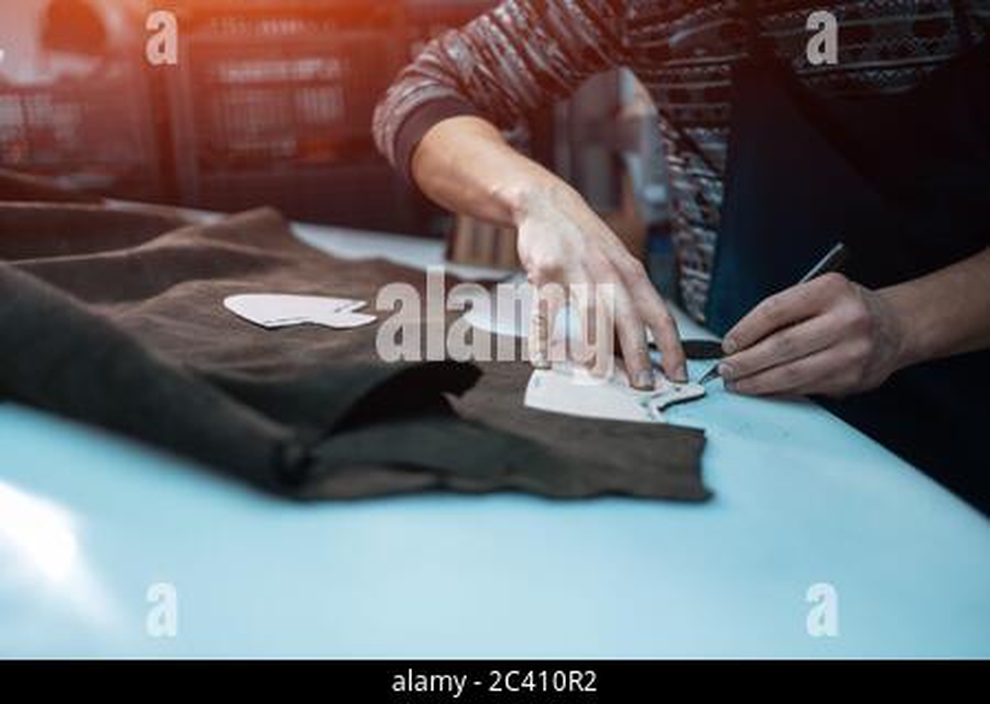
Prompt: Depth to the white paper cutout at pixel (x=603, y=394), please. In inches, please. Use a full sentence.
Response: The estimated depth of the white paper cutout at pixel (x=603, y=394) from the camera is 36.0 inches.

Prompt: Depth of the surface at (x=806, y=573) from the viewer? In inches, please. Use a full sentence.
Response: The picture puts the surface at (x=806, y=573) at a depth of 28.3 inches.

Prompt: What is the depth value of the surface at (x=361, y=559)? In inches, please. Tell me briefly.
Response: The depth of the surface at (x=361, y=559) is 27.9 inches.

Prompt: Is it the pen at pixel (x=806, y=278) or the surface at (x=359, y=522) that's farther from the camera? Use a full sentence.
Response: Depth comparison of the pen at pixel (x=806, y=278) and the surface at (x=359, y=522): the farther is the pen at pixel (x=806, y=278).

